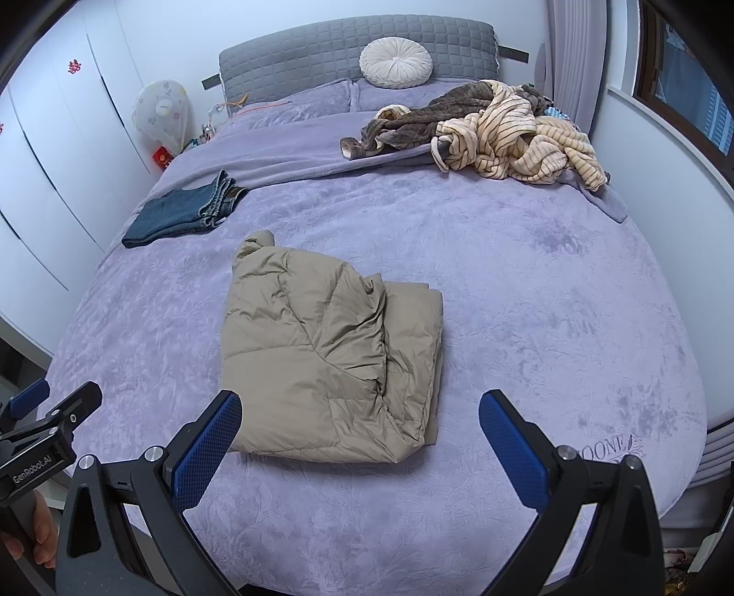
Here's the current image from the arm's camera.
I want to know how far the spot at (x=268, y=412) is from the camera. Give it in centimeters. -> 28.7 centimeters.
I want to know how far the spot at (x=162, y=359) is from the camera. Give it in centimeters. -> 46.3 centimeters.
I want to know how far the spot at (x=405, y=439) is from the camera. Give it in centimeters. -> 26.7 centimeters.
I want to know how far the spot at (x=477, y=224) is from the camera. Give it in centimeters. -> 54.7 centimeters.
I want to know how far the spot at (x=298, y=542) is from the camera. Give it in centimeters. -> 26.2 centimeters.
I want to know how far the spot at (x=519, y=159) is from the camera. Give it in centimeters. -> 57.8 centimeters.
